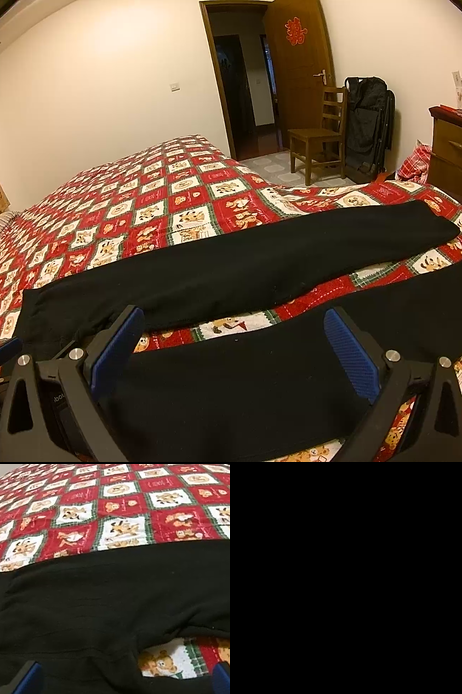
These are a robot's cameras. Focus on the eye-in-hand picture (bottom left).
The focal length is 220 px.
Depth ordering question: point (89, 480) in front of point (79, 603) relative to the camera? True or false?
False.

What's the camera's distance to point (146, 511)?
Its depth is about 38.2 cm.

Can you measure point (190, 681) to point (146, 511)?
roughly 30.9 cm

